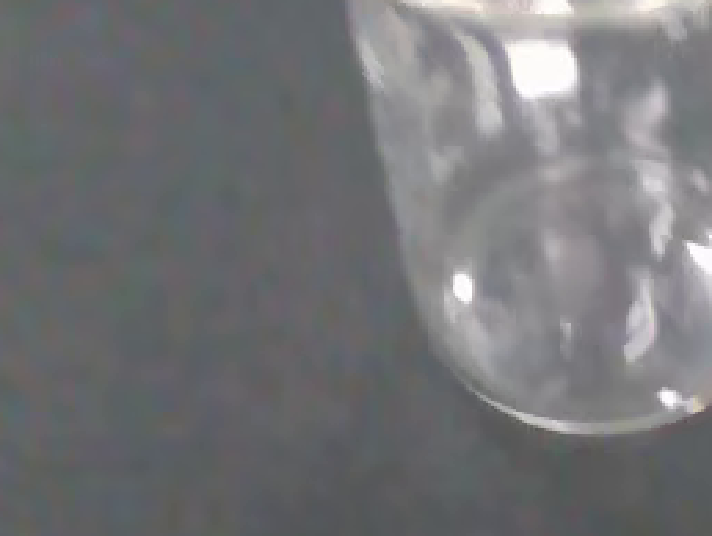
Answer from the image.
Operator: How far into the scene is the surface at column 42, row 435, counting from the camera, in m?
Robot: 0.285 metres
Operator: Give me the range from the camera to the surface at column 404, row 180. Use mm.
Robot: 245 millimetres
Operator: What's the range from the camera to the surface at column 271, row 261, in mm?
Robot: 301 millimetres
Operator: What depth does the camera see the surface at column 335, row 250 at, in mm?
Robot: 301 millimetres
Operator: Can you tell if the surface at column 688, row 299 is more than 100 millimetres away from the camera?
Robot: Yes
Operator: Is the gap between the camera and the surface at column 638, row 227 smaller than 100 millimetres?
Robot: No
